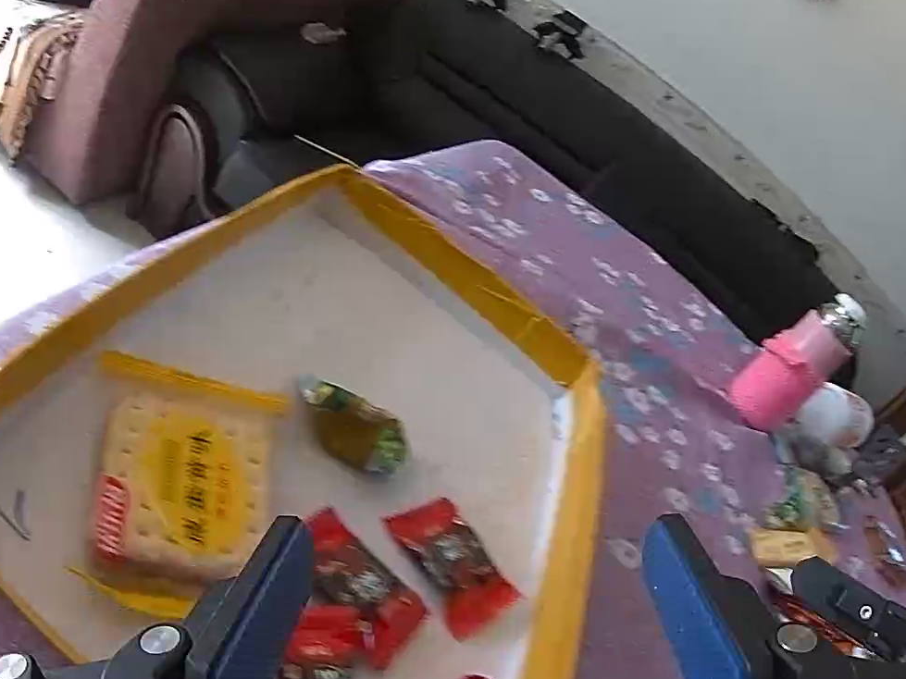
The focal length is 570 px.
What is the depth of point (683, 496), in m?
0.419
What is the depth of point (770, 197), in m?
1.612
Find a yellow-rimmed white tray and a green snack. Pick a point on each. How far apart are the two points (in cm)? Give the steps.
Yellow-rimmed white tray: at (328, 277), depth ≈ 32.6 cm
Green snack: at (365, 437), depth ≈ 24.1 cm
Gap across the image ≈ 9.2 cm
Depth gap = 32.6 − 24.1 = 8.5 cm
Distance = √(gap across the image² + depth gap²) = √(9.2² + 8.5²) = 12.5 cm
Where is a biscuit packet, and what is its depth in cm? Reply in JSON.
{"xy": [179, 516], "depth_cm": 16.8}
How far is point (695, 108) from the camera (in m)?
1.558
